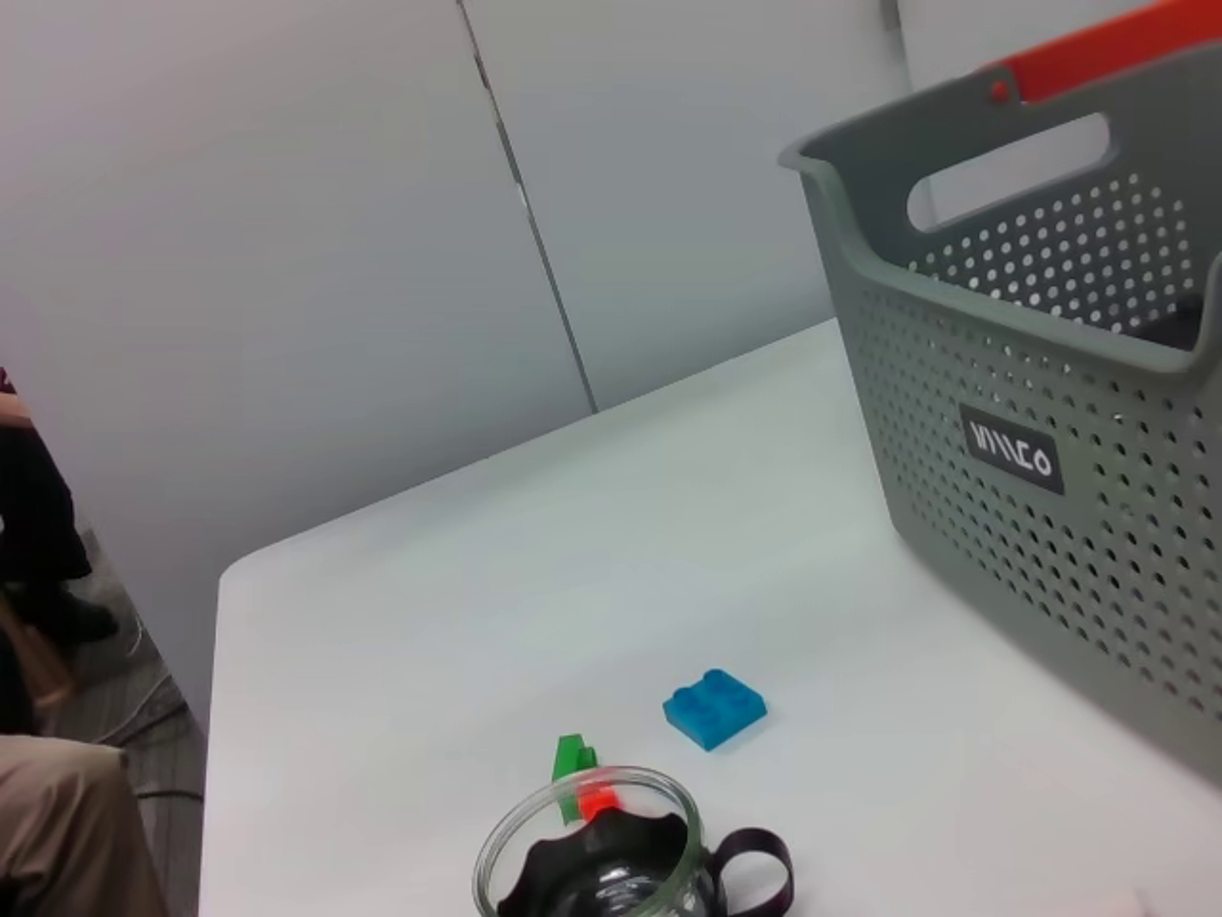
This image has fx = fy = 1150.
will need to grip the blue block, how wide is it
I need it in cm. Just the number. 3.3
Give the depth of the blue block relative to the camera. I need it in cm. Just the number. 48.7
